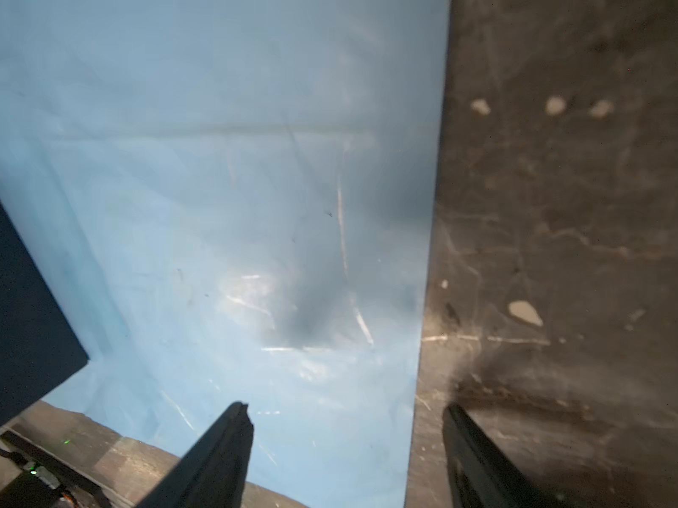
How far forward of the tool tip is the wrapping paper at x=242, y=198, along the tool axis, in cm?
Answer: 2.2 centimeters
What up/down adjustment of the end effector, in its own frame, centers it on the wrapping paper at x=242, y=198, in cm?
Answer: 6.3 centimeters up
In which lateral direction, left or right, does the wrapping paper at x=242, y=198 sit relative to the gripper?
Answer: left
